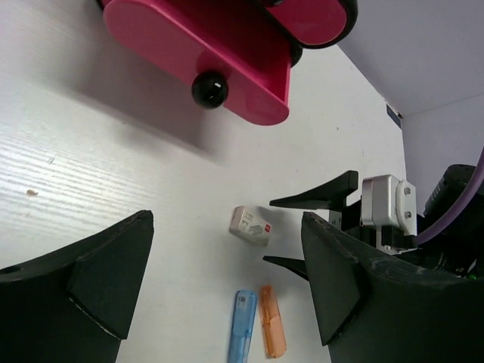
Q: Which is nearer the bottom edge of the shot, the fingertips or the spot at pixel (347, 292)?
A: the spot at pixel (347, 292)
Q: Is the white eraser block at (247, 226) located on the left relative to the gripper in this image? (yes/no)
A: no
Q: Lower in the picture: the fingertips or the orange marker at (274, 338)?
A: the orange marker at (274, 338)
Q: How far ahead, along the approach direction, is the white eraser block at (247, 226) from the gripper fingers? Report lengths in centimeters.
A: around 10.4 centimeters
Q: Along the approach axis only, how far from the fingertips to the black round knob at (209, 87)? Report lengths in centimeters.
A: around 12.7 centimeters
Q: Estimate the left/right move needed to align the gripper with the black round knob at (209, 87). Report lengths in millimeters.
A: left 17 millimeters
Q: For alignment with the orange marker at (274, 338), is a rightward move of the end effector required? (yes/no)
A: yes
